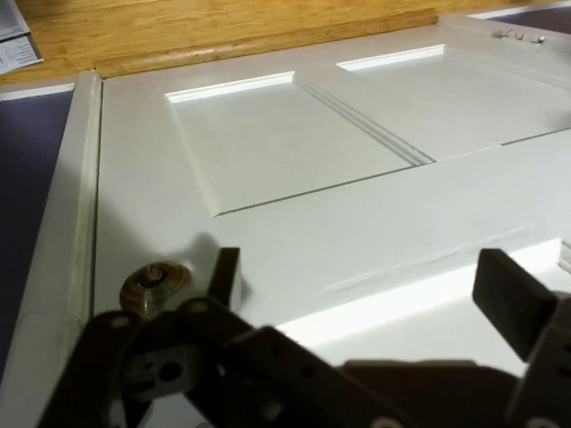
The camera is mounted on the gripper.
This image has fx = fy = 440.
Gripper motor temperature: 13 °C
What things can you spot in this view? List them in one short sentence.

I can see a white paneled door, a round metallic knob, a wooden floor, dark walls and a black gripper.

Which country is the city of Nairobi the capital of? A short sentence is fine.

Nairobi is the capital of Kenya.

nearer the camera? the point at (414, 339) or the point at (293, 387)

The point at (293, 387)

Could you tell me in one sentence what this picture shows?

A black robotic gripper is near the round knob of a white paneled door, with a wooden floor and dark walls around it.

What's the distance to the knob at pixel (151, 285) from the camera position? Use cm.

29.4 cm

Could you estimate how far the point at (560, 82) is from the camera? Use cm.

73.3 cm

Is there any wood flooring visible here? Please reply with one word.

Yes

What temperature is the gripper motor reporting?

13 °C

